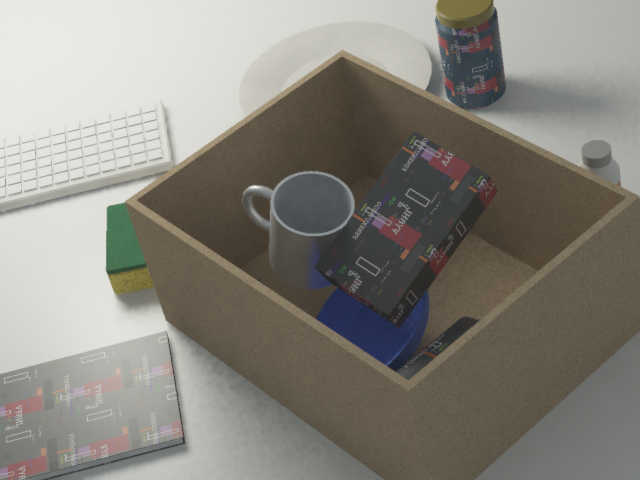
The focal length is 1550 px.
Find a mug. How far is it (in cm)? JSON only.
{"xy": [305, 213], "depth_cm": 157.8}
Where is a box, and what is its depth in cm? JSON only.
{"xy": [407, 228], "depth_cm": 147.2}
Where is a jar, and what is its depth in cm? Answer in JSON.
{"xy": [470, 52], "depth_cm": 176.0}
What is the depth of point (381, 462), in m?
1.423
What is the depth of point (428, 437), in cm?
134.0
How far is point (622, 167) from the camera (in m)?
1.701
